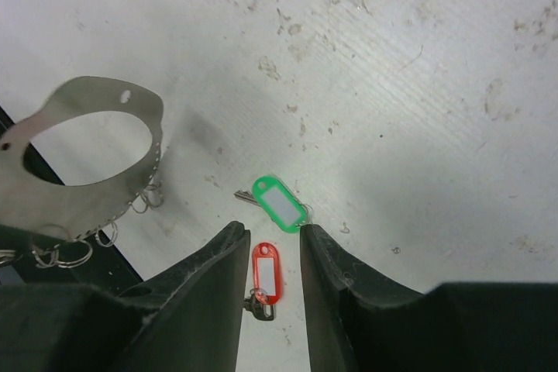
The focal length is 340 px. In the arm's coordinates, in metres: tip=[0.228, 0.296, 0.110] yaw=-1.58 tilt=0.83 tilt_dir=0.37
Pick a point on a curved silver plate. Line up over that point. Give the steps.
Curved silver plate: at (2, 197)
Spot straight below the gripper: (327, 195)
Gap right in the image ≈ -0.124 m
Gap up in the image ≈ 0.011 m
Image right, in the arm's axes = (cos(yaw), sin(yaw)) = (cos(-1.58), sin(-1.58)) = (-0.009, -1.000)
Image up, in the arm's axes = (-sin(yaw), cos(yaw)) = (1.000, -0.009)
Move = gap right × image right + gap up × image up = -0.124 × (-0.009, -1.000) + 0.011 × (1.000, -0.009) = (0.012, 0.124) m
New position = tip + move = (0.228, 0.296) + (0.012, 0.124) = (0.240, 0.420) m
Length of the move = √(0.012² + 0.124²) = 0.125 m
Already lined up (within 0.02 m)? 0.125 ≥ 0.02, so no
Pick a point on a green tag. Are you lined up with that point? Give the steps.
Green tag: at (273, 197)
Spot straight below the gripper: (327, 195)
Gap right in the image ≈ -0.040 m
Gap up in the image ≈ -0.003 m
Image right, in the arm's axes = (cos(yaw), sin(yaw)) = (cos(-1.58), sin(-1.58)) = (-0.009, -1.000)
Image up, in the arm's axes = (-sin(yaw), cos(yaw)) = (1.000, -0.009)
Move = gap right × image right + gap up × image up = -0.040 × (-0.009, -1.000) + (-0.003) × (1.000, -0.009) = (-0.003, 0.040) m
New position = tip + move = (0.228, 0.296) + (-0.003, 0.040) = (0.225, 0.336) m
Length of the move = √((-0.003)² + 0.040²) = 0.040 m
Lined up (within 0.02 m)? 0.040 ≥ 0.02, so no
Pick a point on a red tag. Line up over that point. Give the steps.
Red tag: at (264, 252)
Spot straight below the gripper: (327, 195)
Gap right in the image ≈ -0.051 m
Gap up in the image ≈ -0.048 m
Image right, in the arm's axes = (cos(yaw), sin(yaw)) = (cos(-1.58), sin(-1.58)) = (-0.009, -1.000)
Image up, in the arm's axes = (-sin(yaw), cos(yaw)) = (1.000, -0.009)
Move = gap right × image right + gap up × image up = -0.051 × (-0.009, -1.000) + (-0.048) × (1.000, -0.009) = (-0.048, 0.051) m
New position = tip + move = (0.228, 0.296) + (-0.048, 0.051) = (0.180, 0.347) m
Length of the move = √((-0.048)² + 0.051²) = 0.070 m
Already lined up (within 0.02 m)? 0.070 ≥ 0.02, so no
